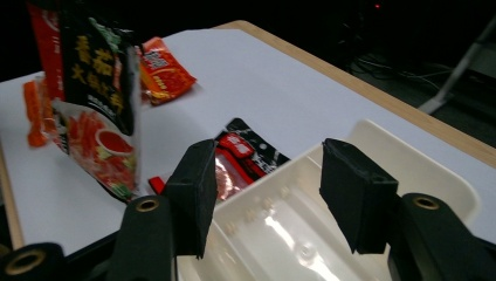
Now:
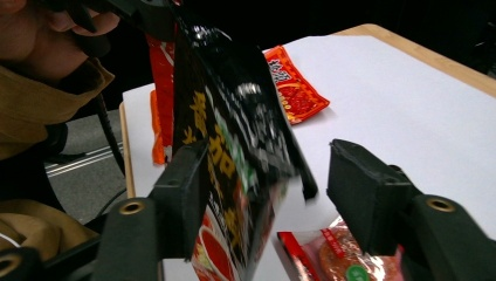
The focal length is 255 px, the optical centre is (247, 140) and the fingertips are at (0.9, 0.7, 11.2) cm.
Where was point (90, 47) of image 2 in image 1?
out of view
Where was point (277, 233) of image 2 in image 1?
[148, 180]
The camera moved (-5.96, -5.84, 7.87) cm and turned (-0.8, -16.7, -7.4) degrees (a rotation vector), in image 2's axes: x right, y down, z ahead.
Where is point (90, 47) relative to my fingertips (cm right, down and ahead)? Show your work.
In image 1: out of view, so can't triangulate
Depth ≈ 21.7 cm
Right of the camera ≈ -13.5 cm
Down from the camera ≈ -8.0 cm
Offset = (right, down, depth) − fingertips = (-13.5, -8.0, 21.7) − (0.9, 0.7, 11.2) = (-14.4, -8.7, 10.5) cm
Is that point where the fingertips would close? no
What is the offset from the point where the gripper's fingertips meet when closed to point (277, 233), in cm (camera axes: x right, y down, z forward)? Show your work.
In image 1: (148, 180)
Lens distortion: small
Without the rotation = (148, 180) rotated by (0.8, 16.7, 7.4) degrees = (223, 166)
Disparity in y = 166 − 233 = -67 px
Pixels from centre = 166 − 140 = 26 px
Depth = (focal length × move down − pixels from centre × move ahead) / disparity = (255 × (-5.84) − 26 × 7.87) / (-67) = (-1489.2 − 204.62) / (-67) = -1693.82 / (-67) = 25.3 cm
Right of the camera = (x − centre x) × depth / focal length = (277 − 247) × 25.3 / 255 = 3.0 cm
Down from the camera = (y − centre y) × depth / focal length = (233 − 140) × 25.3 / 255 = 9.2 cm
Offset = (right, down, depth) − fingertips = (3.0, 9.2, 25.3) − (0.9, 0.7, 11.2) = (2.1, 8.5, 14.1) cm
Is that point where the fingertips would close? no
